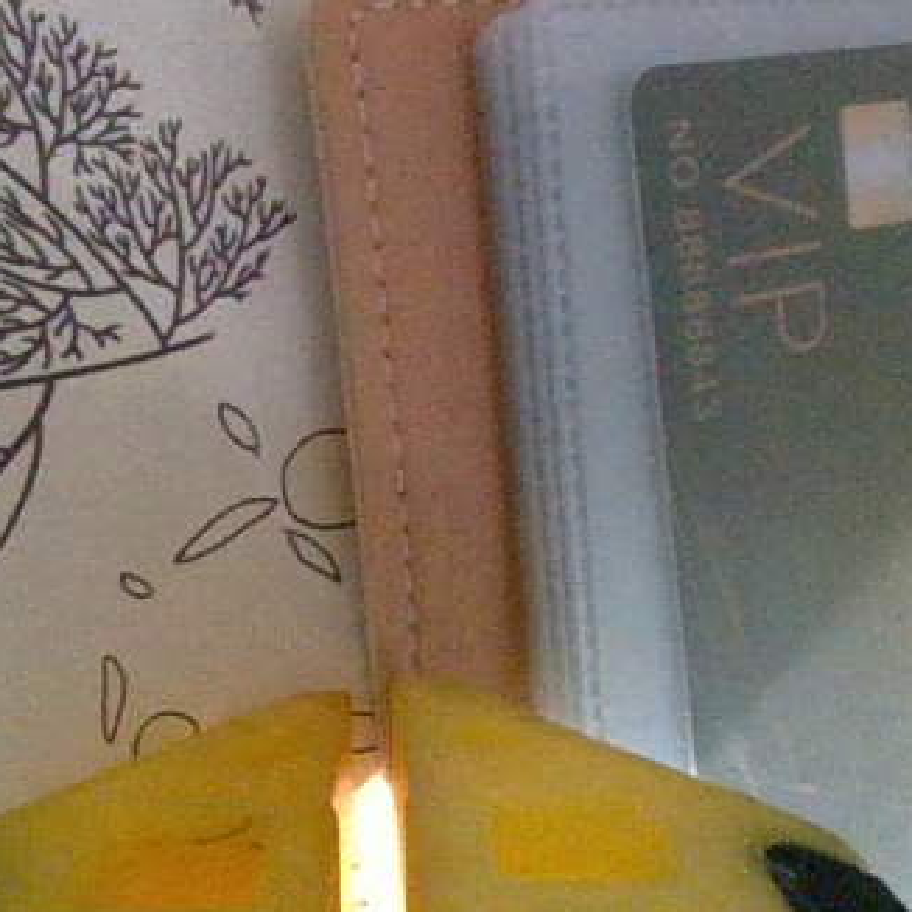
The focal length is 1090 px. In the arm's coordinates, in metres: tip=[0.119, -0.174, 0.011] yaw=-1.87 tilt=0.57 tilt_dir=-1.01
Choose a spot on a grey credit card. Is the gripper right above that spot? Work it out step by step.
Grey credit card: pixel (857, 418)
Where the gripper would land: (363, 728)
Error right in the picture ≈ 0.042 m
Error up in the picture ≈ 0.027 m
Picture right, in the arm's axes = (cos(yaw), sin(yaw)) = (cos(-1.87), sin(-1.87)) = (-0.295, -0.956)
Picture up, in the arm's axes = (-sin(yaw), cos(yaw)) = (0.956, -0.295)
Move = error right × picture right + error up × picture up = 0.042 × (-0.295, -0.956) + 0.027 × (0.956, -0.295) = (0.013, -0.048) m
Goal = tip + move = (0.119, -0.174) + (0.013, -0.048) = (0.132, -0.222) m
Length of the move = √(0.013² + (-0.048)²) = 0.050 m
Lined up (within 0.02 m)? 0.050 ≥ 0.02, so no
